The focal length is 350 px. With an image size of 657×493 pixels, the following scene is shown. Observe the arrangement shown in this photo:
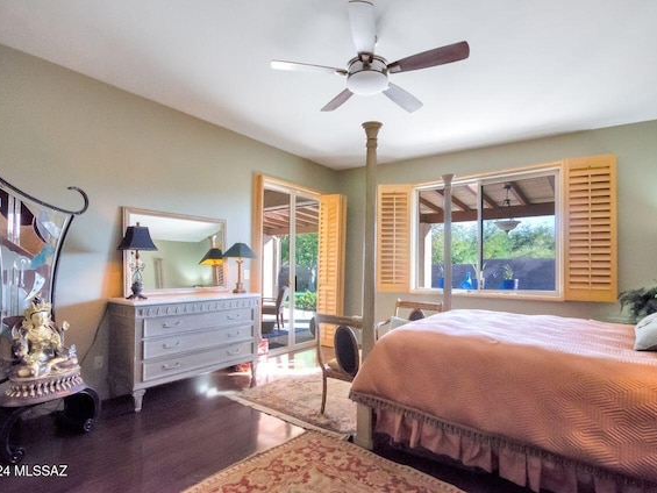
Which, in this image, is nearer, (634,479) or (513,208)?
(634,479)

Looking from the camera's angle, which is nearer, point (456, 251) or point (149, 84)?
point (149, 84)

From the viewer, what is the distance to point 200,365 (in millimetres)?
3370

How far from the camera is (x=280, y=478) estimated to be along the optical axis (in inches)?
79.8

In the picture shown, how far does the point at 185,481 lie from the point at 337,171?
4.87 meters

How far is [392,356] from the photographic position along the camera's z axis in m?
2.27

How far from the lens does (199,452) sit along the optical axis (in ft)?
7.72

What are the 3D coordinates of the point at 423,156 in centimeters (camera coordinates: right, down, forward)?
(141, -133, 512)

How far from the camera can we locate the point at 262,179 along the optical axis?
4597mm

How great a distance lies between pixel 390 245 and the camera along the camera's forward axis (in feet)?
17.2

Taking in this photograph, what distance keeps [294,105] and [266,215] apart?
1.75 metres

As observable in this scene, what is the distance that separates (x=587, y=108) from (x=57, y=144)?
16.0 feet

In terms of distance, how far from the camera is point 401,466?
2127 millimetres

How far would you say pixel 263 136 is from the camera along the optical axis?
446cm

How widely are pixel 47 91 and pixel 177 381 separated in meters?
2.91

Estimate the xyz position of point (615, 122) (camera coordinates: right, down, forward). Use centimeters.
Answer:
(311, -134, 368)

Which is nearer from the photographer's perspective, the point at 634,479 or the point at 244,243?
the point at 634,479

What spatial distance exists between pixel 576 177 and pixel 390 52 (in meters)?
2.78

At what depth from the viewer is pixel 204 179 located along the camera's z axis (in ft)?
13.2

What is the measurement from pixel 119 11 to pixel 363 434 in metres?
3.19

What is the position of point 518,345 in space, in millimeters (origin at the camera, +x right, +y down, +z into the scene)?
(1068, 559, 1932)

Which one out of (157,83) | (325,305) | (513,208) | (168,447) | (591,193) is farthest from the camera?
(325,305)

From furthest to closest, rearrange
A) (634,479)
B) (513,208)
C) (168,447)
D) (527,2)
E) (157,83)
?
(513,208) > (157,83) > (168,447) > (527,2) > (634,479)
